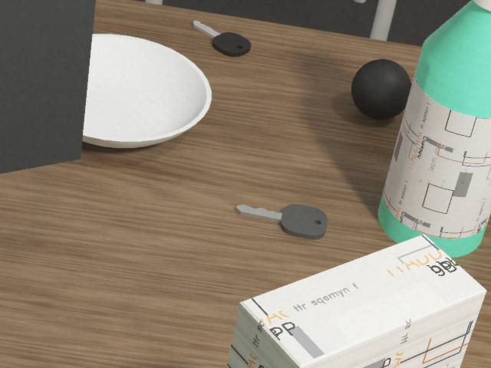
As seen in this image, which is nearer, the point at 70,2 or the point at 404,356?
the point at 404,356

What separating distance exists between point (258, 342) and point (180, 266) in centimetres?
27.2

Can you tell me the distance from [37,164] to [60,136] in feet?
0.06

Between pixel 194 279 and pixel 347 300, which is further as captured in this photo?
pixel 194 279

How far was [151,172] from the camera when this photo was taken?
0.81m

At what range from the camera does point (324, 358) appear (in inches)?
18.37

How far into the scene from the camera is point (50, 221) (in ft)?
2.50

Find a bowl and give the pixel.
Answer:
[140, 93]

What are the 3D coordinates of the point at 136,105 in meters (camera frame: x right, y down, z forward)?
(-0.069, -0.050, 0.857)

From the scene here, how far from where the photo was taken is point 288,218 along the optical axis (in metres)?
0.79

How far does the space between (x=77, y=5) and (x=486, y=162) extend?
268 millimetres

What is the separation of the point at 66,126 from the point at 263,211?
192 mm

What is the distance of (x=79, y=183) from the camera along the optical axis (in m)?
0.79

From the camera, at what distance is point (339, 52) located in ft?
3.13

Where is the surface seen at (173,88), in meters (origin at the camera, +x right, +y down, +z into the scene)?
(-0.047, -0.061, 0.869)

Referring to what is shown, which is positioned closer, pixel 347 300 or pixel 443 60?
pixel 347 300

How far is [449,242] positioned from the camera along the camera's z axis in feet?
2.56

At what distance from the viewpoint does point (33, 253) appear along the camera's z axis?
2.419ft
